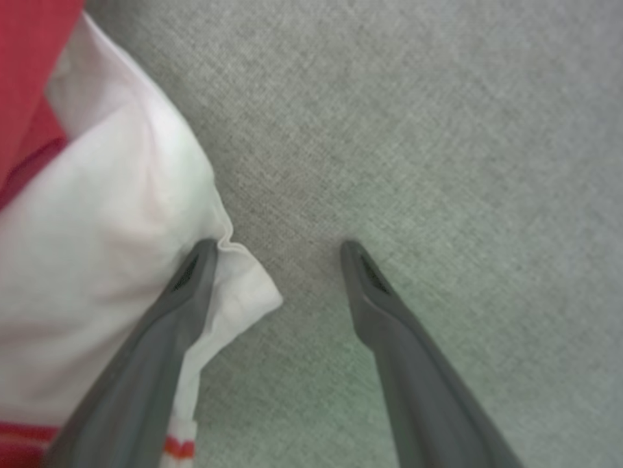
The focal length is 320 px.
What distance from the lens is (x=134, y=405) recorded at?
0.186ft

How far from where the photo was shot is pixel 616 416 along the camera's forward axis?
0.14 meters

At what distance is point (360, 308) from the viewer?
0.285 ft

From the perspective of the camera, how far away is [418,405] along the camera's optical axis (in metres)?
0.06

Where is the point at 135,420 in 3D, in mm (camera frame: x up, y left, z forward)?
(-35, 33, 55)

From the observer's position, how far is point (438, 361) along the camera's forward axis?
7.0 cm

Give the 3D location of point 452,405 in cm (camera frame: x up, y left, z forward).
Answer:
(-3.2, -2.6, 6.2)

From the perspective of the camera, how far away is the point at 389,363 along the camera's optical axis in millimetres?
74

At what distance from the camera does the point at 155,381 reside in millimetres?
62

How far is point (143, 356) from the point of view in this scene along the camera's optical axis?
2.48 inches

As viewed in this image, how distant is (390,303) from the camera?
0.276 ft
